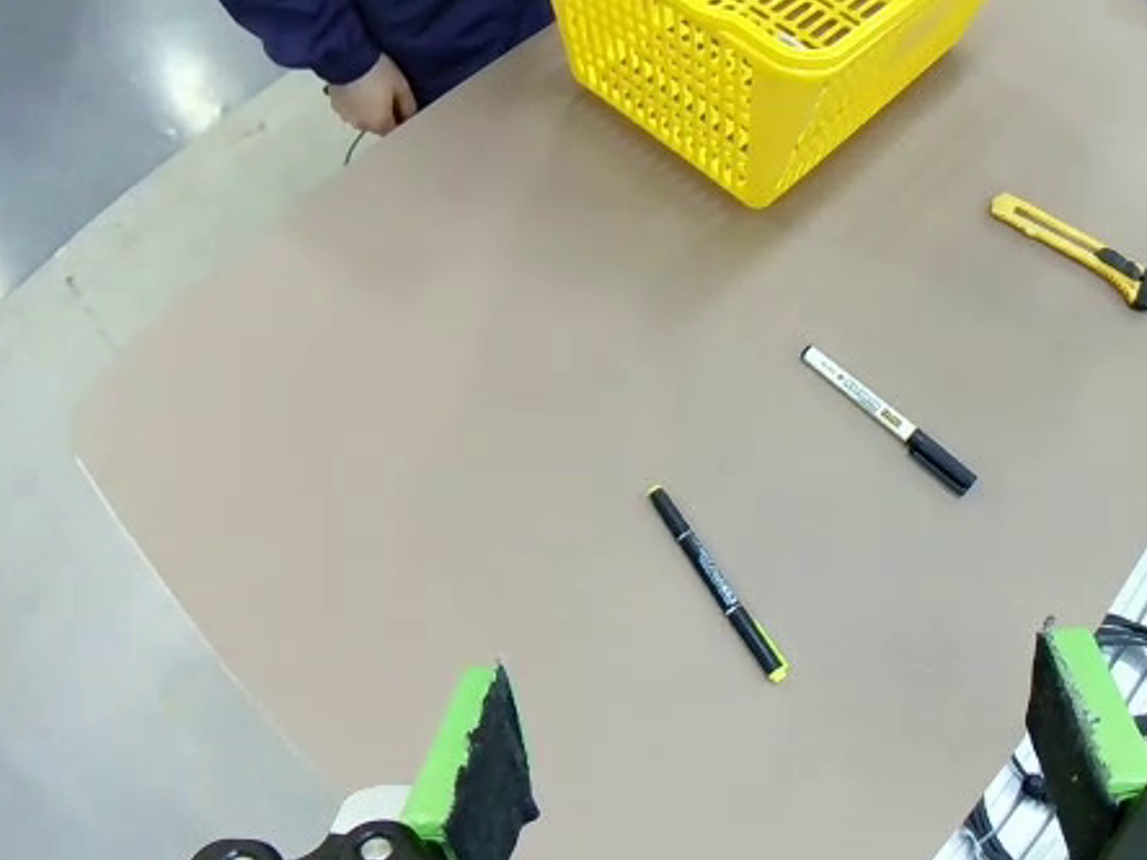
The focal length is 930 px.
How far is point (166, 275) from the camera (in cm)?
157.2
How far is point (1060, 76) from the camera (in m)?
0.755
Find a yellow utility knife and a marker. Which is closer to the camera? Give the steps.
Yellow utility knife: at (1132, 280), depth ≈ 64.7 cm
Marker: at (913, 437), depth ≈ 57.8 cm
Depths: 57.8 < 64.7
Answer: marker
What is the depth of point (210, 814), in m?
1.164
